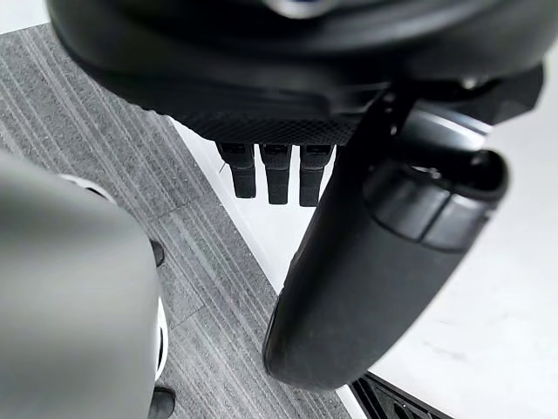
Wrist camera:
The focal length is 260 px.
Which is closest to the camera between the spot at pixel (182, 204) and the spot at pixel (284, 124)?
The spot at pixel (284, 124), it seems.
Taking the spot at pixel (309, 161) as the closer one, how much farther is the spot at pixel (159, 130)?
44.3 cm more distance.
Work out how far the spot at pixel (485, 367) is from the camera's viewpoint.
About 21.6 cm.
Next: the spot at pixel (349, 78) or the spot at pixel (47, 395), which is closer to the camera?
Pretty sure it's the spot at pixel (349, 78).
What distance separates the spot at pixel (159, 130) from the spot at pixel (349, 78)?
Around 62.4 cm.
